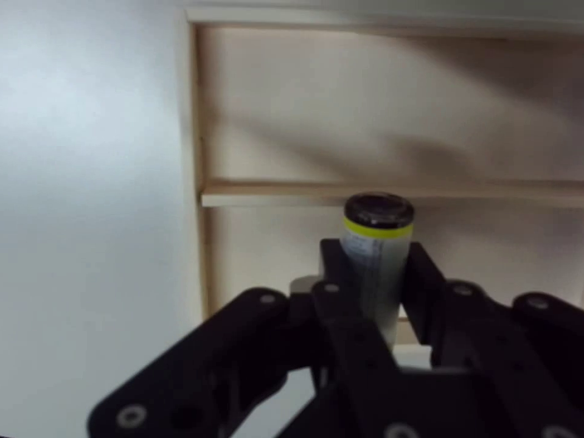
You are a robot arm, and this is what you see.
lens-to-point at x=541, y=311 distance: 116 mm
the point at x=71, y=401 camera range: 282 mm
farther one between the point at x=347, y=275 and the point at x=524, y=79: the point at x=524, y=79
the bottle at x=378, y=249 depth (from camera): 148 mm
